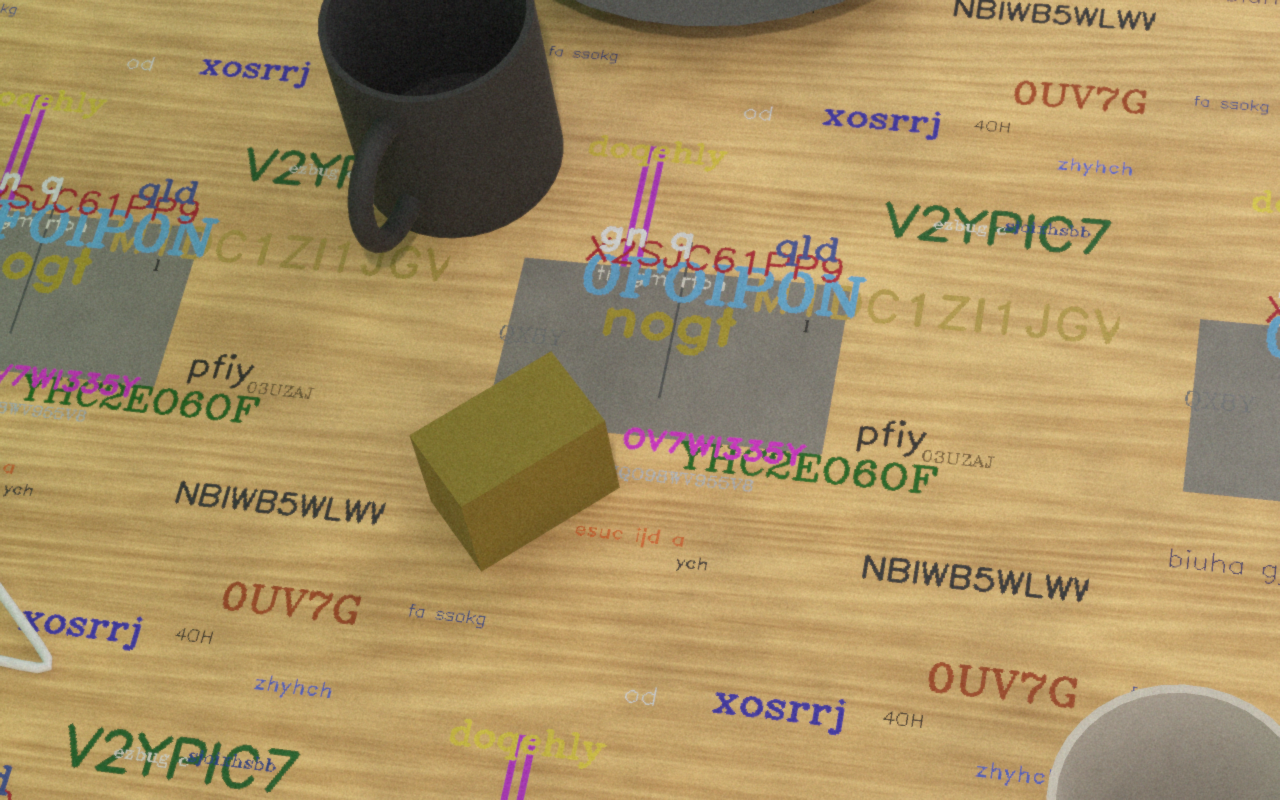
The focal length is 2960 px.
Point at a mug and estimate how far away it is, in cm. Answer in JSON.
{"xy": [449, 137], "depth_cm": 114.2}
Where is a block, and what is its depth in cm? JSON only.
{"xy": [516, 460], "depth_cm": 108.1}
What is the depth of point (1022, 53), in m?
1.217
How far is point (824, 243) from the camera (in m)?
1.177
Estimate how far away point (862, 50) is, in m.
1.227
